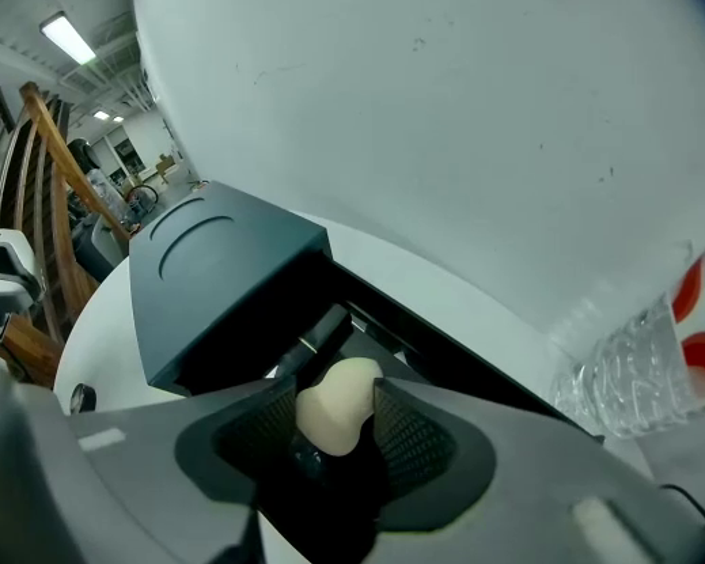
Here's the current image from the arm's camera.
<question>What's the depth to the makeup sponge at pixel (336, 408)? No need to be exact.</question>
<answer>0.10 metres</answer>
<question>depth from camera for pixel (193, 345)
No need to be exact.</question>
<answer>0.09 metres</answer>
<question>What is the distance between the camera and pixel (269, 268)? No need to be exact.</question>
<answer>0.12 metres</answer>
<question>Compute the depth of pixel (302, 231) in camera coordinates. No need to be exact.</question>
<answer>0.14 metres</answer>
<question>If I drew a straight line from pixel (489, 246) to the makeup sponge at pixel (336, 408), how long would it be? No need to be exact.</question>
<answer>0.15 metres</answer>
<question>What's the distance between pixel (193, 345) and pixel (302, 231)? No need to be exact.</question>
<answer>0.10 metres</answer>
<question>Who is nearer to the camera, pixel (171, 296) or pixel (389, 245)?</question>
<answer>pixel (171, 296)</answer>
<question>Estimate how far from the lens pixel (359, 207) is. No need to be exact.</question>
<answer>0.23 metres</answer>
